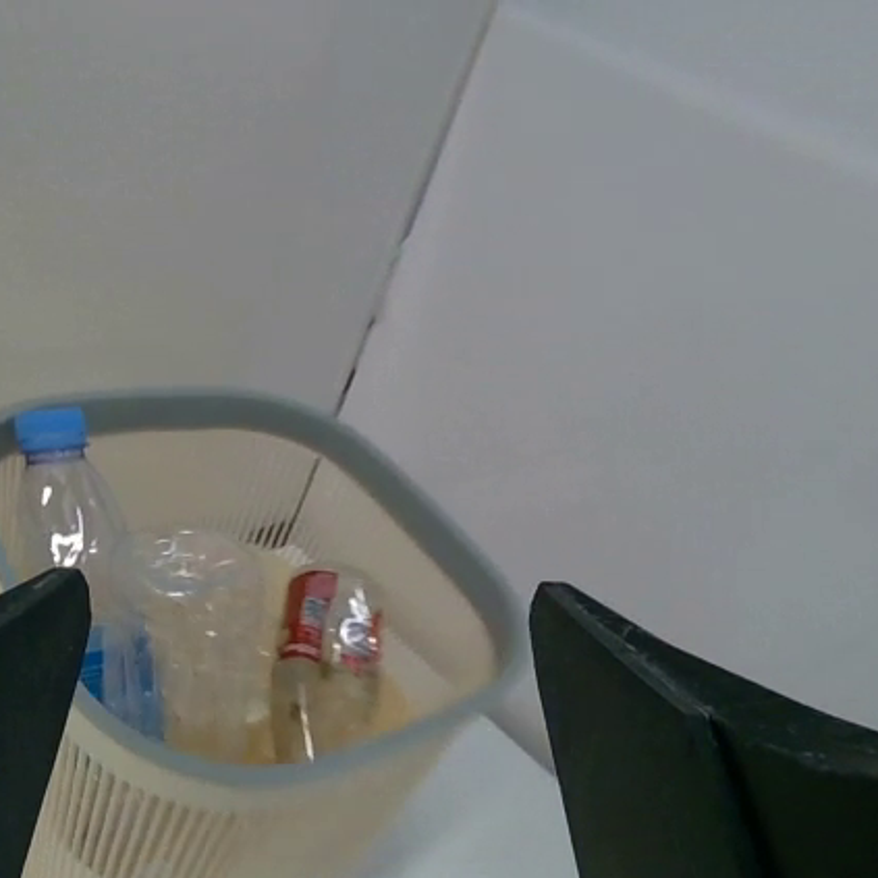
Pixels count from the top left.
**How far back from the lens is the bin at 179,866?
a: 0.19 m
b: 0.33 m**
b

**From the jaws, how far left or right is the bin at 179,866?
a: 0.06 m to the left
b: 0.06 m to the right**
a

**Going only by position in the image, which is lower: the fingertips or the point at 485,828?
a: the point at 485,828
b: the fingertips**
a

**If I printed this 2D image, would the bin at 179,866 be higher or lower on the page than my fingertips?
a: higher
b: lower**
b

